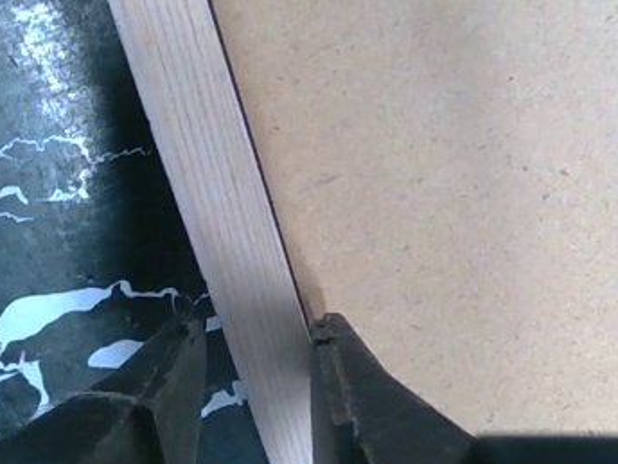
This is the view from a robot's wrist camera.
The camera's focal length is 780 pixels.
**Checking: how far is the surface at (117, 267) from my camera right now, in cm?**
It's roughly 15.9 cm from the lens.

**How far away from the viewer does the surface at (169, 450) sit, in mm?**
Its depth is about 107 mm.

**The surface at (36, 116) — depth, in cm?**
It's roughly 14.6 cm from the lens.

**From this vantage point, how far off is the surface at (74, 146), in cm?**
14.9 cm from the camera.

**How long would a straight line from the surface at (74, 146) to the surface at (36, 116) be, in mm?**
It comes to 9 mm.

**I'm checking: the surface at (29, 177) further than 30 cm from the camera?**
No

